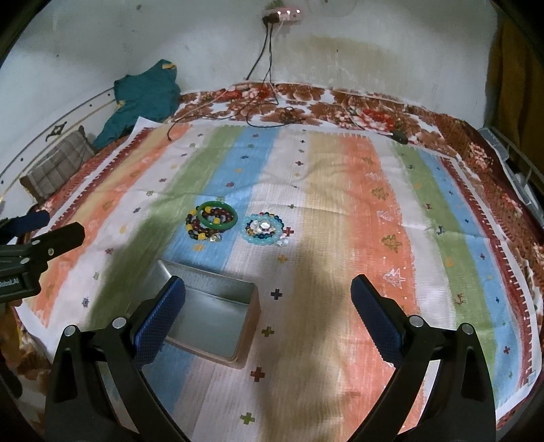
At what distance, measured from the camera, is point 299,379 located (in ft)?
0.624

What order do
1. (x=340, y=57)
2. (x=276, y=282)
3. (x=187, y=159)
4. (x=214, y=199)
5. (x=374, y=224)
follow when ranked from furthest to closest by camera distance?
(x=340, y=57) → (x=187, y=159) → (x=214, y=199) → (x=374, y=224) → (x=276, y=282)

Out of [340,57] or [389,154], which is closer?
[389,154]

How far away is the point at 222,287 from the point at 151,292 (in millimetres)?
100

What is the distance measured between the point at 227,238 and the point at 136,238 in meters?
0.183

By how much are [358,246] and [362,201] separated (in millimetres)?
116

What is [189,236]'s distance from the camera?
0.352m

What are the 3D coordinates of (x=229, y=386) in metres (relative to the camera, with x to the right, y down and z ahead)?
(-0.049, 0.190, 0.184)

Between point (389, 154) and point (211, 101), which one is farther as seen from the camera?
point (211, 101)

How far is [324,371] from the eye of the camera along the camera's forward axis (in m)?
0.197

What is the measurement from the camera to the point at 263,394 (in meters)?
0.176

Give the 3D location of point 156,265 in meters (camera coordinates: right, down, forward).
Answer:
(-0.150, 0.056, 0.240)

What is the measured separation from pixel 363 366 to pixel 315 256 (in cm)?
18.0

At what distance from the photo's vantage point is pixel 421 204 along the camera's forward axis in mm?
397

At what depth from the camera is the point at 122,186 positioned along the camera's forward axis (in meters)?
0.462

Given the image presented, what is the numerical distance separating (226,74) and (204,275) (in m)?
1.023

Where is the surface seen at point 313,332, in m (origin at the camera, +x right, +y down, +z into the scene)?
(0.053, 0.140, 0.235)

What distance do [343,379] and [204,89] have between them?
121.8 cm

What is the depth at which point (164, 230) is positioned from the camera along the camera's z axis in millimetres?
357

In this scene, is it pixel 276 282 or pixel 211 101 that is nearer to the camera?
pixel 276 282

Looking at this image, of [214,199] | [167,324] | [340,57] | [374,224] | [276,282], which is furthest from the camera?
[340,57]

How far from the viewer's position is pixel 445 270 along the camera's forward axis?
27.8cm

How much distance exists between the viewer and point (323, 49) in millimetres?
677
